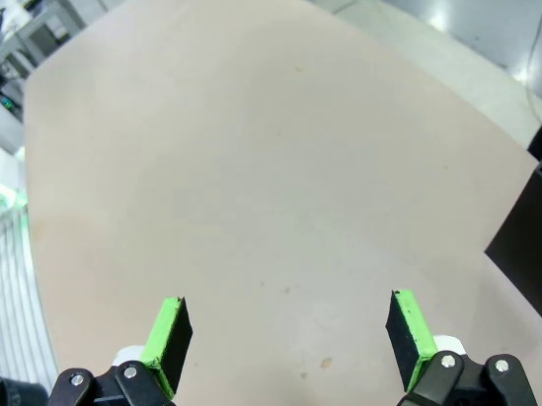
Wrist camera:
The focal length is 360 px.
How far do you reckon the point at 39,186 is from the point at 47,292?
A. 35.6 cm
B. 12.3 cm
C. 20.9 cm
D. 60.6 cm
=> C.
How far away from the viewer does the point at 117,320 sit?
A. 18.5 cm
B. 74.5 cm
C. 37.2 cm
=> C.
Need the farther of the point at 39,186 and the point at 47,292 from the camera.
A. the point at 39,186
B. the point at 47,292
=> A.
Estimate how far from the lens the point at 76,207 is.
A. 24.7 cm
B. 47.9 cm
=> B.
